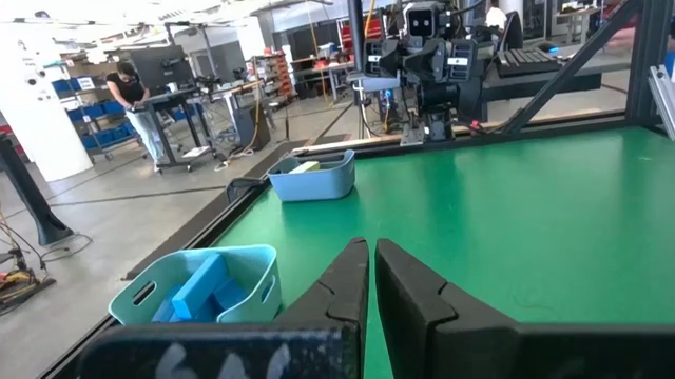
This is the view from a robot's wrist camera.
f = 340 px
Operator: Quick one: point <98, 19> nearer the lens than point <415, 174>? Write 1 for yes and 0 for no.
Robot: 0
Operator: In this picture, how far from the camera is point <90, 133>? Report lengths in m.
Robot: 4.8 meters.
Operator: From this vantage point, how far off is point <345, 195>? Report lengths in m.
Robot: 0.6 meters.
